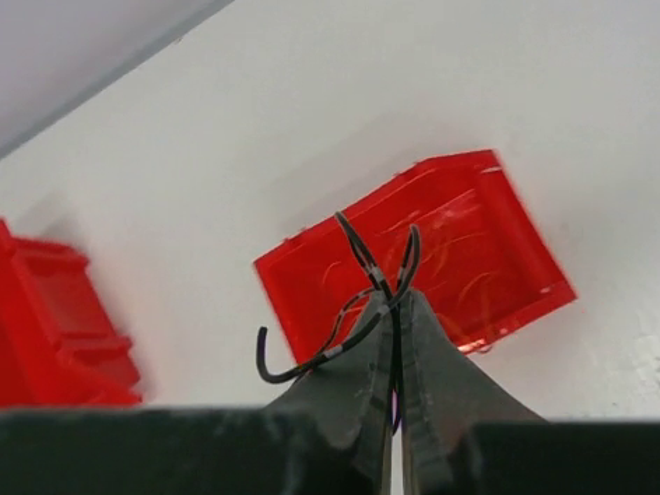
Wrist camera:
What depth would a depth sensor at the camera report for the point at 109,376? 497 millimeters
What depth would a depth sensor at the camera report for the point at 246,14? 550 millimeters
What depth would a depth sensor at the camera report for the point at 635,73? 419 millimeters
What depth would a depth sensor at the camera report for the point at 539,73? 445 millimeters
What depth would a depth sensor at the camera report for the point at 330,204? 493 millimeters
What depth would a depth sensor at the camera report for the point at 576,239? 418 millimeters
